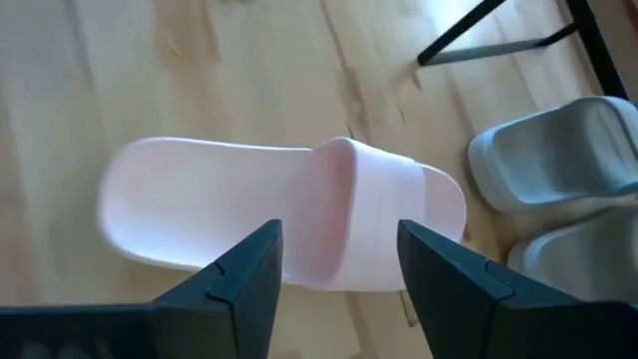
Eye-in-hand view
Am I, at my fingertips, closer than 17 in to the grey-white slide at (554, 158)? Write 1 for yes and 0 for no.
1
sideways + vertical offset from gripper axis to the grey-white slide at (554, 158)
right: 8.8 in, down: 1.5 in
